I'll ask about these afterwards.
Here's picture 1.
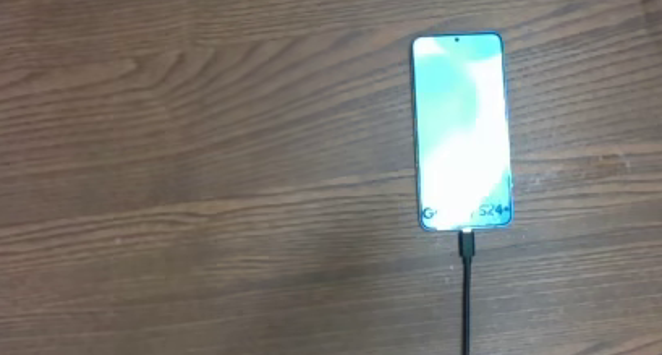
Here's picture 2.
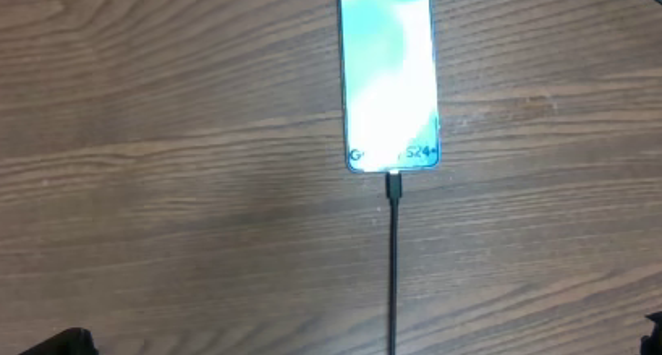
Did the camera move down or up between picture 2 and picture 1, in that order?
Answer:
up
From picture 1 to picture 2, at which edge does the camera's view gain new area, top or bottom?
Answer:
bottom
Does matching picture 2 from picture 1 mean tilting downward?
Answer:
yes
